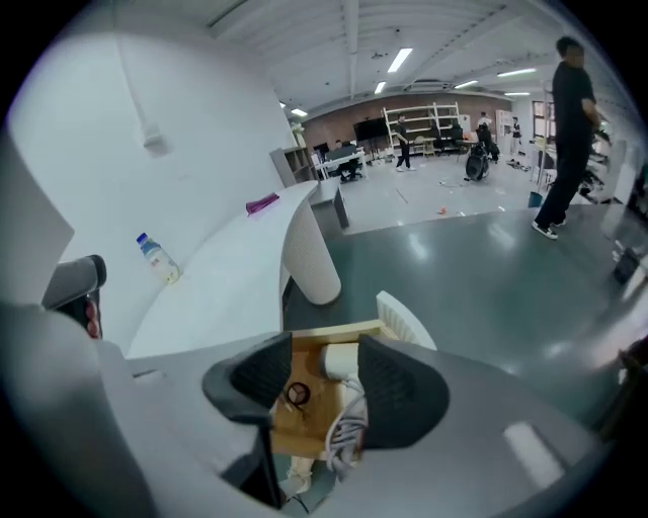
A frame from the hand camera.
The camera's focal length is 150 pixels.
Operator: Looking at this photo, what's the depth of the pale hair dryer @ (339, 361)?
Robot: 25.6 centimetres.
Operator: I want to know how far point (431, 139) is from the camera.
Robot: 368.4 centimetres.
Operator: Pick the farther one: point (275, 128) or point (294, 379).
Robot: Point (275, 128).
Operator: I need to know which is nearer the camera, point (196, 293) or point (381, 173).
Robot: Point (196, 293).
